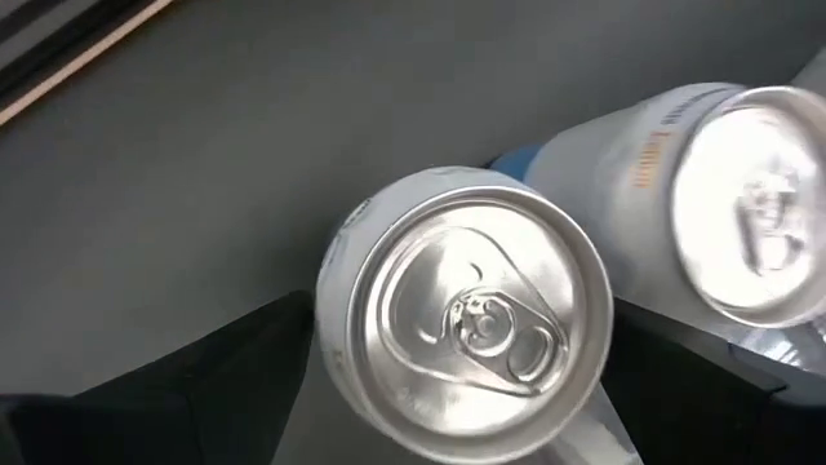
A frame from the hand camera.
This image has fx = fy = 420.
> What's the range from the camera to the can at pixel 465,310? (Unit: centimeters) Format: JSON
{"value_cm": 8.2}
